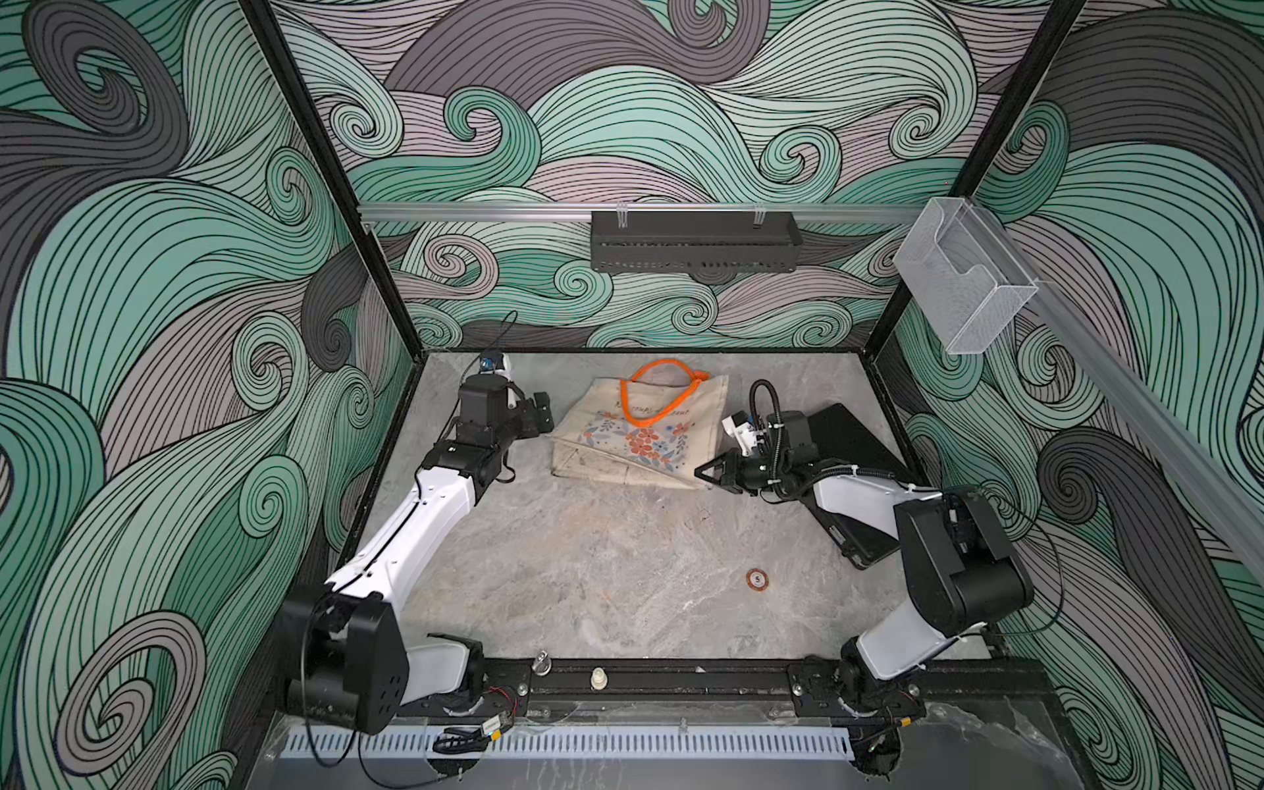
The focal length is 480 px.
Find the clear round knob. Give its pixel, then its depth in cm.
(543, 665), 75.2 cm
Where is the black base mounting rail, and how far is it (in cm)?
(523, 682), 75.5 cm
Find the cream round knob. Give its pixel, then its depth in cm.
(600, 680), 72.6 cm
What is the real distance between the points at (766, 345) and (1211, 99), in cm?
80.6
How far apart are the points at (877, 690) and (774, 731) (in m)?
0.180
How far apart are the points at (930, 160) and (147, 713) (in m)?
1.445
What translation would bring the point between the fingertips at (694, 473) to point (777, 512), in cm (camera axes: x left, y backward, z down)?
-17.3, -4.5, 8.5
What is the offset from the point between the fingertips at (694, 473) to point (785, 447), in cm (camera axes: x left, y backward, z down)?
-12.0, 15.3, -6.7
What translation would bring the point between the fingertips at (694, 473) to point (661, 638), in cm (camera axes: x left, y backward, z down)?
7.1, 10.6, 25.8
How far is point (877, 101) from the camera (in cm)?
83.5
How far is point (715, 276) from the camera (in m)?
1.125
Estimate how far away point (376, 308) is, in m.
1.092
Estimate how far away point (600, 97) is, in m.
0.832
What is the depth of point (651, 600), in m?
0.844
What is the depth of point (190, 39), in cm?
62.8
